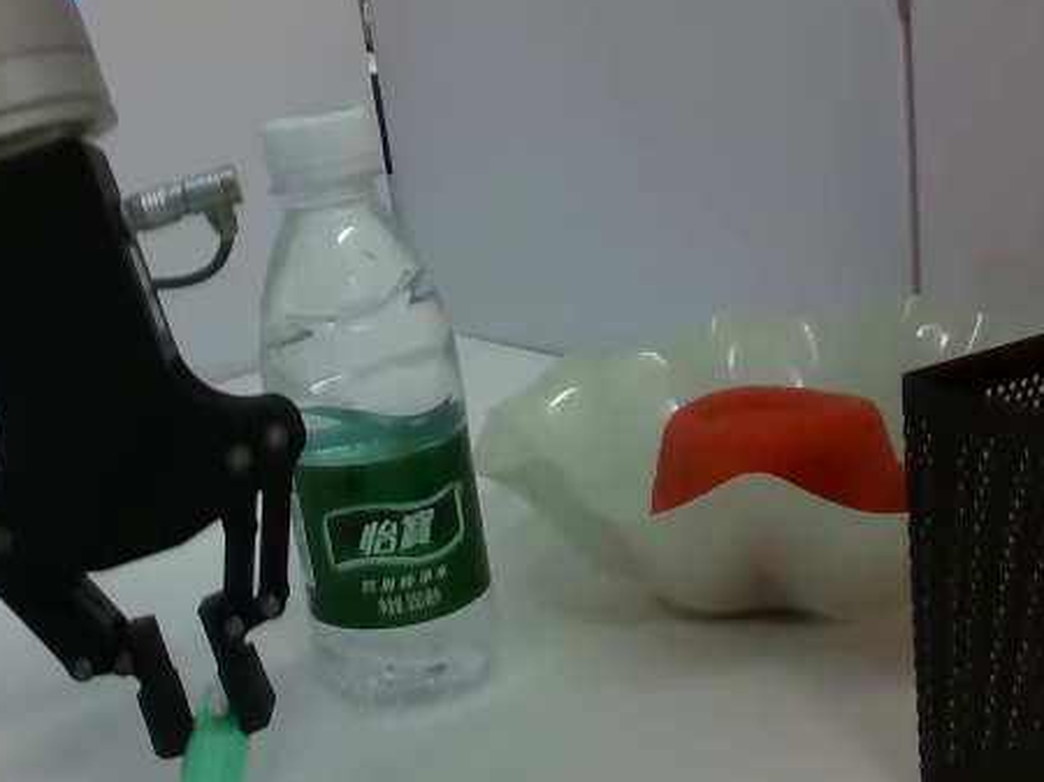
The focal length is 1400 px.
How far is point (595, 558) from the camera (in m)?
0.479
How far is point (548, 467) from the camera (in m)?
0.443
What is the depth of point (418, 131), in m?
0.852
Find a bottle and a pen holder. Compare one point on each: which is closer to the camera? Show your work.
Bottle: at (358, 344), depth ≈ 40.2 cm
Pen holder: at (994, 421), depth ≈ 28.2 cm
Comparison: 28.2 < 40.2
Closer to the camera: pen holder
